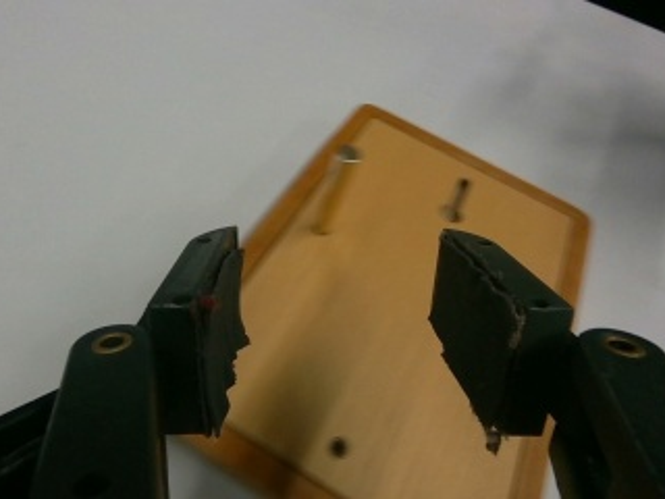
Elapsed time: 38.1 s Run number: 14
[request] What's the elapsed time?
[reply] The elapsed time is 38.1 s.
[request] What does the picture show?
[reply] A dark two-fingered gripper is held over a tan, wood-coloured board or tray with a few small objects on it.
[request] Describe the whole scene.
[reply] A tan board or shallow tray with a darker orange-brown rim lies on a pale surface. On it are a yellowish rod with a silvery end, a small dark screw-like piece and a small dark round spot or object. Two dark gripper fingers reach in from the left and right, and the photo is slightly blurry.
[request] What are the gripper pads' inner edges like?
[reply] Ragged and torn
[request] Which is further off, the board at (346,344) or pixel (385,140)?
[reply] Pixel (385,140)
